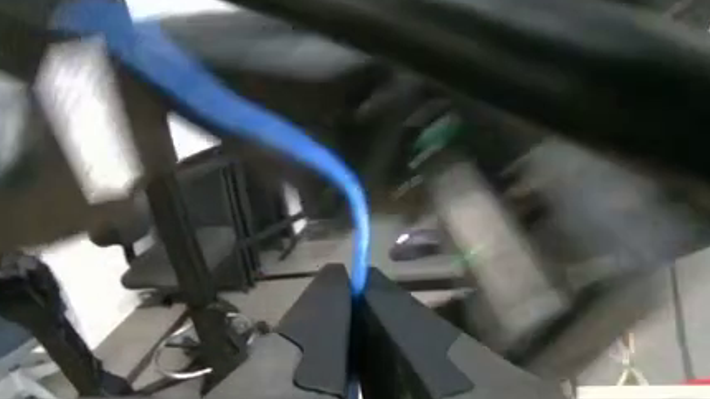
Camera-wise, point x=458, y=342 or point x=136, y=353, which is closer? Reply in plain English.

Point x=458, y=342 is the nearer one.

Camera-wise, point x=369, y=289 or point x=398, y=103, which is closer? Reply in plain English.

Point x=369, y=289 is the nearer one.

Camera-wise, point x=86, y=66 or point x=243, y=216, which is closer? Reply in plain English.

Point x=86, y=66 is the nearer one.

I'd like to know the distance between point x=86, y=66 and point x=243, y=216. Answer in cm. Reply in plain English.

I'd say 299.8 centimeters.

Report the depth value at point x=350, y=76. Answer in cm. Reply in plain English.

13.2 centimeters, roughly.

